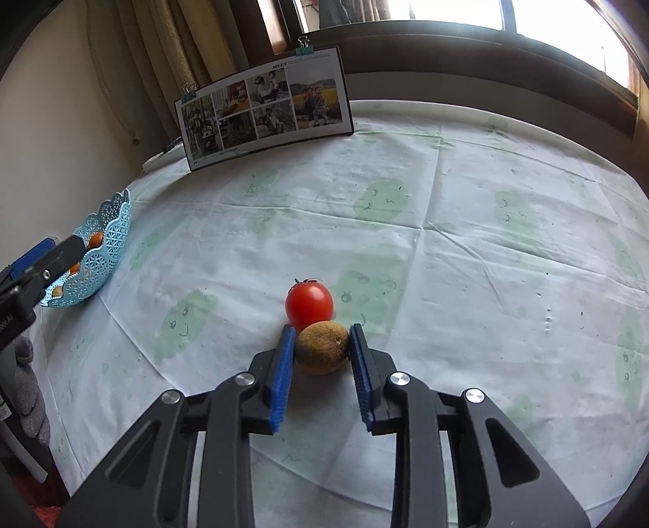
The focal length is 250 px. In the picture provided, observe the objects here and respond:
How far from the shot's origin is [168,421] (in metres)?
0.054

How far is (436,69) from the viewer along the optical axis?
44.1cm

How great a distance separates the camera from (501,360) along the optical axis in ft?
0.328

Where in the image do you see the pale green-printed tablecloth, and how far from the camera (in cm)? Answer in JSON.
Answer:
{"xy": [466, 252], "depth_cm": 15.1}

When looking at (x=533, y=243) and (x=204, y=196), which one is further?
(x=204, y=196)

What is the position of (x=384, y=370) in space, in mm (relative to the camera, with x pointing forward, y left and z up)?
(87, -23, -39)

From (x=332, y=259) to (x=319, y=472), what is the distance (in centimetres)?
13.3

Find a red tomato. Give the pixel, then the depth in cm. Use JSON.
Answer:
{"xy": [309, 304], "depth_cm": 12.9}

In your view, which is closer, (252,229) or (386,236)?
(386,236)

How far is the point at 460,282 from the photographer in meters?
0.137

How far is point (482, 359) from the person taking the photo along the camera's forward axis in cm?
10.5

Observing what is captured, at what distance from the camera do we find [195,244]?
0.224 meters

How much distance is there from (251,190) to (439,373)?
0.256 metres

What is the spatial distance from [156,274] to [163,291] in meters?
0.033

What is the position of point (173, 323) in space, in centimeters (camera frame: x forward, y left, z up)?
(16.4, 11.5, -4.3)

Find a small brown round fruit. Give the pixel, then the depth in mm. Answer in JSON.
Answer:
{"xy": [321, 347], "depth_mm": 111}

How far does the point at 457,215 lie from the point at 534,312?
0.098 m

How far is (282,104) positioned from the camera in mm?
312

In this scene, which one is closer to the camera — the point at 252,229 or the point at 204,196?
the point at 252,229

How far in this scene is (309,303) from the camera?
0.129 metres
